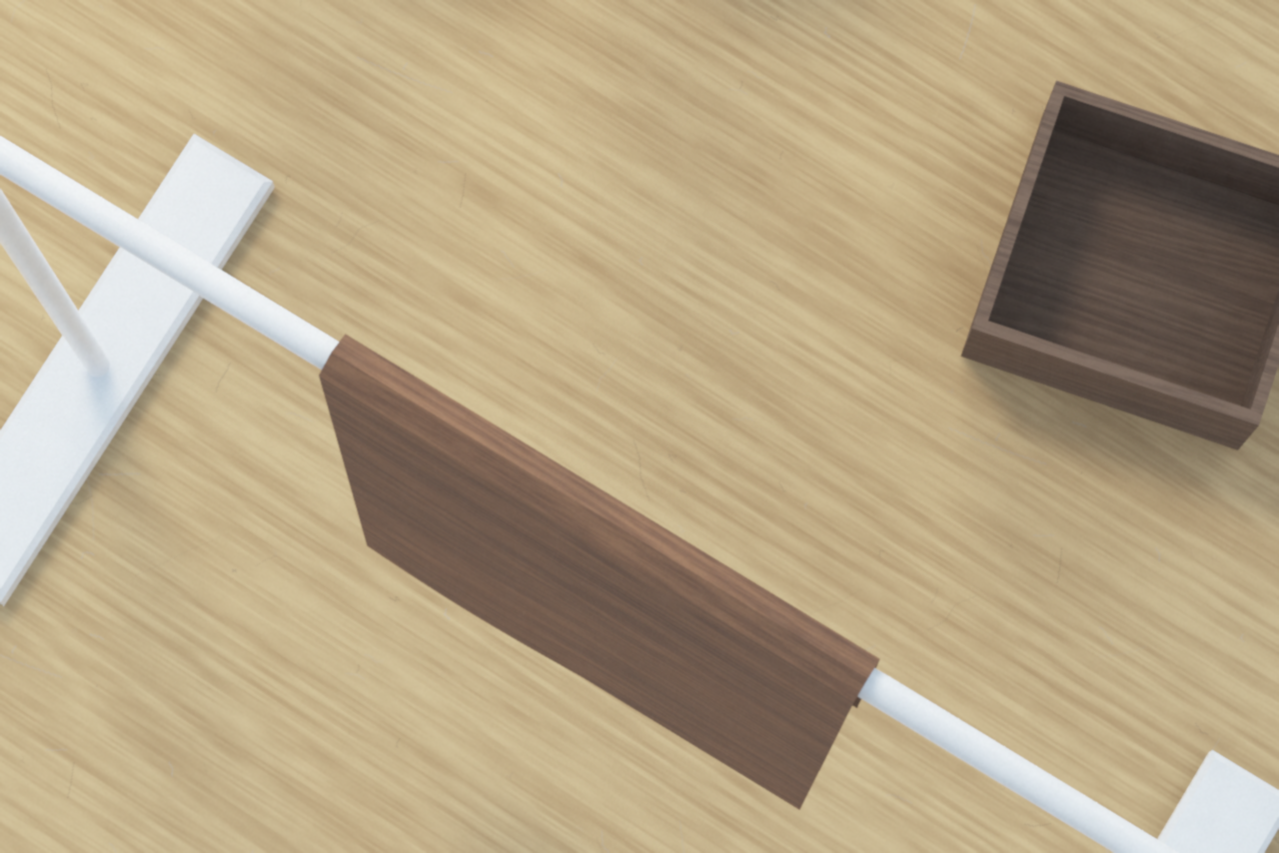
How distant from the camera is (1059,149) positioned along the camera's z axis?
1.37 metres

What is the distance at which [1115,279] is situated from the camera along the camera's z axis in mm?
1367

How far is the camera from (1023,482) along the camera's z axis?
135.8 centimetres

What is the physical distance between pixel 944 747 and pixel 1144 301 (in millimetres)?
389

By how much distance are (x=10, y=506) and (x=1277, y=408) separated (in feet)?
1.33

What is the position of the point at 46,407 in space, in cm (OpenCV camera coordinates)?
(-18.8, -0.6, 134.9)

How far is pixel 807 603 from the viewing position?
1.35 m

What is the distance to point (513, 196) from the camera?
1.37m

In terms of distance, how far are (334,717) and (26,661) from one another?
9.9 centimetres

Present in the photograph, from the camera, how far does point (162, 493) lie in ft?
4.45

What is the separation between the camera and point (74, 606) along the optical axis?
4.430 feet

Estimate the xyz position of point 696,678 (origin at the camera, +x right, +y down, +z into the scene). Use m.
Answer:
(0.015, 0.066, 1.120)

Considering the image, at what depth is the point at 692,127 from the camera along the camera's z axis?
4.521ft

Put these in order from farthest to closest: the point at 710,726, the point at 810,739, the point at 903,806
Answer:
the point at 903,806 > the point at 710,726 > the point at 810,739

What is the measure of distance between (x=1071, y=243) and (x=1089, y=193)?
18 millimetres

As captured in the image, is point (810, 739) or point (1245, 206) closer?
point (810, 739)

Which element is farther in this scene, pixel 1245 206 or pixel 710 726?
pixel 1245 206

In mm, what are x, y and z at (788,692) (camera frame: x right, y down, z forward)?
(37, 66, 1050)

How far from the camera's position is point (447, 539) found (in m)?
1.15

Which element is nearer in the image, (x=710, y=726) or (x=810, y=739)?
(x=810, y=739)

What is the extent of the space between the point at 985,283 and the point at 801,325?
60mm

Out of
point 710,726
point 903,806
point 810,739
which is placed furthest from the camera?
point 903,806

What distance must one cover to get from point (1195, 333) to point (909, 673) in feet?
0.47
